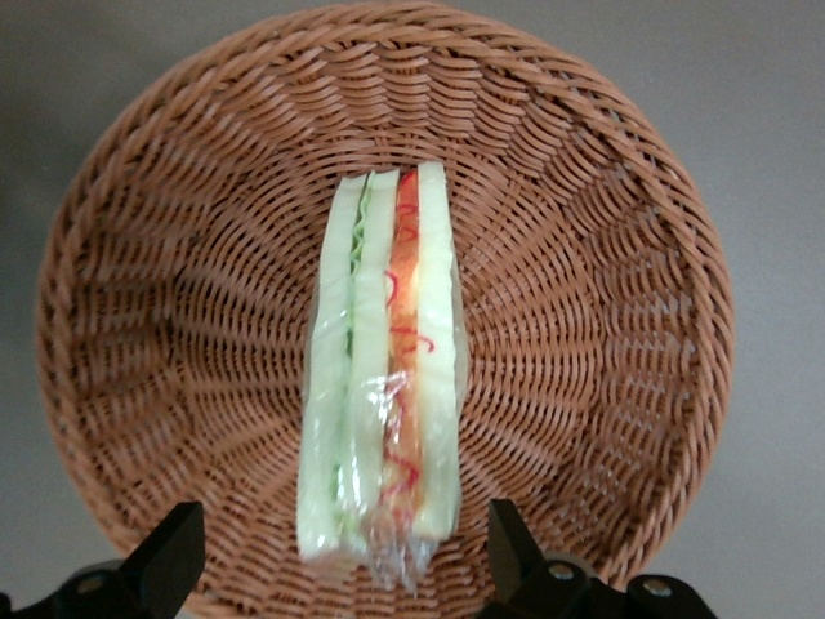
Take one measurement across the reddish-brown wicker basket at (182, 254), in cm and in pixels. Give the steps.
True size ≈ 28.3 cm
Opposite edges: (39, 307), (731, 312)
Apparent size = sqrt((731 - 39)^2 + (312 - 307)^2) = 692 px
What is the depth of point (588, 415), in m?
0.26
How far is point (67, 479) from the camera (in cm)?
28.3
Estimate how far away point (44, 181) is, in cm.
25.0
